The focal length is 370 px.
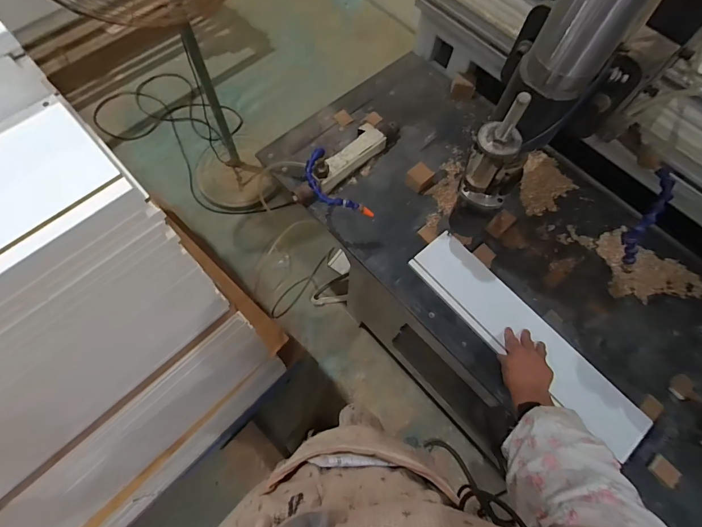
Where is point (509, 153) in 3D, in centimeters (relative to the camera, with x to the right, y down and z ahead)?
(20.4, -14.1, 47.8)

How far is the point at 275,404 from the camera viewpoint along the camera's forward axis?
1337mm

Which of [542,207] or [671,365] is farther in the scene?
[542,207]

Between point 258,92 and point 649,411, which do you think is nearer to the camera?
point 649,411

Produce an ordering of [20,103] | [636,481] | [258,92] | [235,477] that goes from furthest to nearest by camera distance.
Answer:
[258,92] > [235,477] > [636,481] > [20,103]

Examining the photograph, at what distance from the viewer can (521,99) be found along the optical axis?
0.431 meters

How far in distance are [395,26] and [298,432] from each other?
7.136 ft

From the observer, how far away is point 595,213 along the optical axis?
2.797ft

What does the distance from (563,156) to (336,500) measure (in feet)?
3.022

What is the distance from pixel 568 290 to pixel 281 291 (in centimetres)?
104.5

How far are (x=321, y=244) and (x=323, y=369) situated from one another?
510 millimetres

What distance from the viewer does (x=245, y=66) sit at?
6.712 ft

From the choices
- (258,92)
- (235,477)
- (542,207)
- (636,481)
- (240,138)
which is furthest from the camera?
(258,92)

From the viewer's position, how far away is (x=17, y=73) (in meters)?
0.275

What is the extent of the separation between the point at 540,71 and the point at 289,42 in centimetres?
199.7

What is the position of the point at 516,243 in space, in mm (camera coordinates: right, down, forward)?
(361, -42, 808)

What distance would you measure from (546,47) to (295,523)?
1.751 ft

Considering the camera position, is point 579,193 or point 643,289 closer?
point 643,289

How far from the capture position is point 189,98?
187.8 centimetres

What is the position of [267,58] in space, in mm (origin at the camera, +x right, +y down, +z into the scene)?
(-467, -1141, 2056)

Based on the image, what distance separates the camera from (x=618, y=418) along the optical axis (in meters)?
0.669

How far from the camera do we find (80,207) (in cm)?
26.0

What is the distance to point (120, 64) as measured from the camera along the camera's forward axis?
1.936m
